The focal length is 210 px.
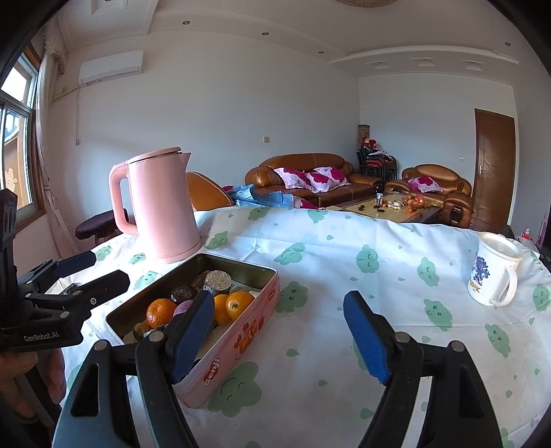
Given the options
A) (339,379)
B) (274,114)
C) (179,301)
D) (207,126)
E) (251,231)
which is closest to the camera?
(339,379)

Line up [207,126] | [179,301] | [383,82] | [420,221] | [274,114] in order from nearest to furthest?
[179,301] < [420,221] < [207,126] < [274,114] < [383,82]

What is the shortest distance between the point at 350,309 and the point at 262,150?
3.024m

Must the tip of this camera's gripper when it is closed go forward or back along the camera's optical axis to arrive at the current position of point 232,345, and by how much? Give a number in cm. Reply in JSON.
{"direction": "forward", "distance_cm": 5.9}

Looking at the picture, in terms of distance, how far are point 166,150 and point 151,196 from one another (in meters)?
0.094

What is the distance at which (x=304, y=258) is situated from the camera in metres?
0.387

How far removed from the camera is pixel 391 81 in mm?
2964

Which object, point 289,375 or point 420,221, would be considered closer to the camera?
point 289,375

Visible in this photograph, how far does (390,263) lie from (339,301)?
147 millimetres

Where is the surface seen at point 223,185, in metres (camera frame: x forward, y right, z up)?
(2.644, -0.713, 0.677)

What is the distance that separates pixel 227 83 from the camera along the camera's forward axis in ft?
7.193

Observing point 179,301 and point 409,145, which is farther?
point 409,145

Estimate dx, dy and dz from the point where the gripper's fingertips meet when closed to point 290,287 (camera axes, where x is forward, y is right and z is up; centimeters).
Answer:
(18.4, 1.7, -4.0)

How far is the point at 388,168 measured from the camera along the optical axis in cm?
348.8

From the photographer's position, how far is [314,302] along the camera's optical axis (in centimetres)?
27.9

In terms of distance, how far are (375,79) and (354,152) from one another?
1818mm

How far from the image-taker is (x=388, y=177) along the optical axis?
3.553 metres

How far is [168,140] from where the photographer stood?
2.036 metres

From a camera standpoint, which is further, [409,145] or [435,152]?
[409,145]

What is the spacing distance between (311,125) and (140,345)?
12.296 ft

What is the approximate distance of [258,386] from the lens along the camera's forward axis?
0.548 feet

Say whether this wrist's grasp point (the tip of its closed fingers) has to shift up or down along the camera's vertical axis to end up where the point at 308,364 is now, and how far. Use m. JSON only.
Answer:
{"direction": "down", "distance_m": 0.095}

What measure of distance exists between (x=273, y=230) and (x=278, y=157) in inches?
104.24

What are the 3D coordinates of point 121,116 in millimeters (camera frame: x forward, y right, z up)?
(1579, -1748, 1348)

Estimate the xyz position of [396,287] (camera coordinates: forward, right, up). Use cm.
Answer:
(29.0, 18.6, -7.8)

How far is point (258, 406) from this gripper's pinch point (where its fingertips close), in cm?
11.9

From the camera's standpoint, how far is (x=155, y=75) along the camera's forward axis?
1.616 meters
